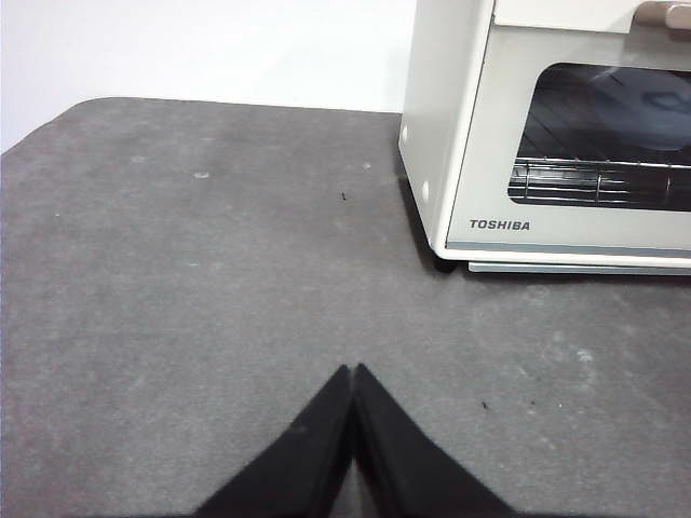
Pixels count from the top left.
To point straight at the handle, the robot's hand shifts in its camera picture up.
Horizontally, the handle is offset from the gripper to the right.
